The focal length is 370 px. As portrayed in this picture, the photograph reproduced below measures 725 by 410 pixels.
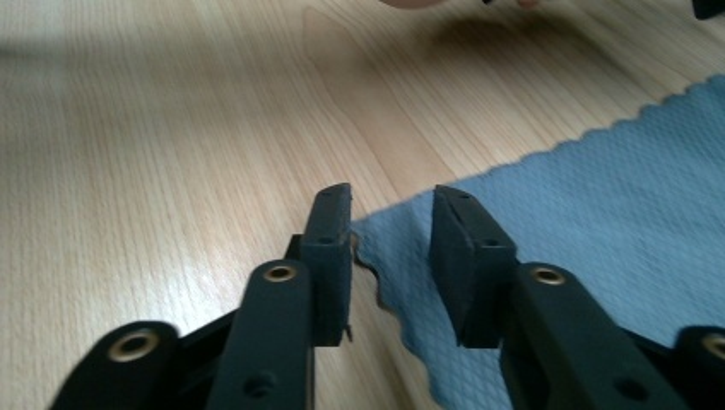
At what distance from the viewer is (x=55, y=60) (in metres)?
0.151

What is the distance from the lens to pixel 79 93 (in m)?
0.142

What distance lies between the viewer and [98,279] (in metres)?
0.107

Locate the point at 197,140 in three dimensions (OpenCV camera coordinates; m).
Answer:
(-0.059, -0.023, 0.132)

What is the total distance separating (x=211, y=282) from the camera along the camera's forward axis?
0.351 feet

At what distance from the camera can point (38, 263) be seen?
10.8 centimetres

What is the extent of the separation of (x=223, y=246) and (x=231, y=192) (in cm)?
1.9

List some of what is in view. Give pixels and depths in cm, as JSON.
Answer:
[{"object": "cloth", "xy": [597, 197], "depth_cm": 12.4}]

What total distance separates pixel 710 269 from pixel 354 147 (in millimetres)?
117

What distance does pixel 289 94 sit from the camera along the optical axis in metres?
0.144

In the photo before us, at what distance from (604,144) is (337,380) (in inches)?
4.86

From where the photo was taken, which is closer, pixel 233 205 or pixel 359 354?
pixel 359 354

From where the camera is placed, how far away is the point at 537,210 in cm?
12.1

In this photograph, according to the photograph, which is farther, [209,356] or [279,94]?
[279,94]

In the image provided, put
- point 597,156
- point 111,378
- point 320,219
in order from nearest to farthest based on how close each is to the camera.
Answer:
point 111,378 < point 320,219 < point 597,156

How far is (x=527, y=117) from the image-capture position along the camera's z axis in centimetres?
14.1

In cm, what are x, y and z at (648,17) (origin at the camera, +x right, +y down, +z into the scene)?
(13.6, -8.8, 17.4)

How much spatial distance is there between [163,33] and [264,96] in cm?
6.1
